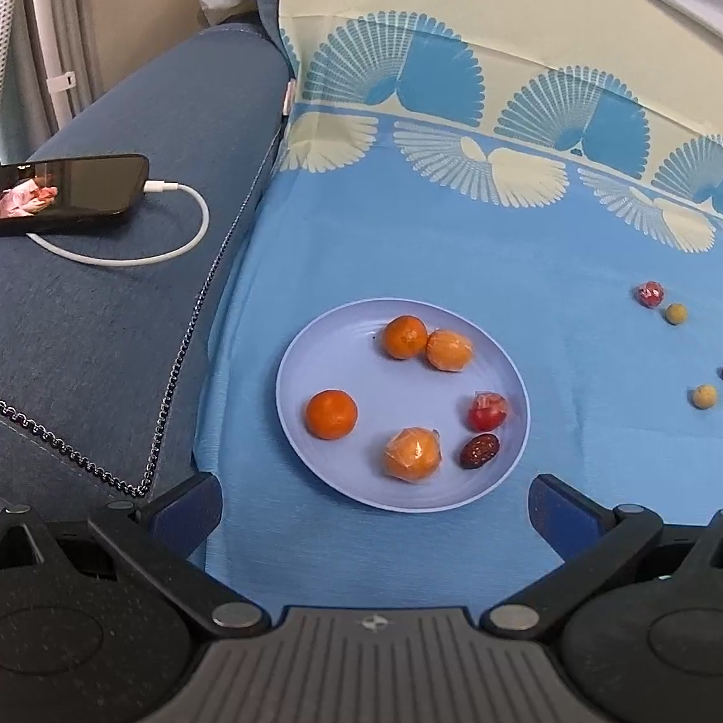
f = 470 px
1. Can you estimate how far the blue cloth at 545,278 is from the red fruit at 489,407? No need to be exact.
9 in.
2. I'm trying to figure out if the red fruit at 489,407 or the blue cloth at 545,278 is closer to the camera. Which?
The red fruit.
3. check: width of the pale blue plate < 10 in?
Yes.
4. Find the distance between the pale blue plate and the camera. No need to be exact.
16 in.
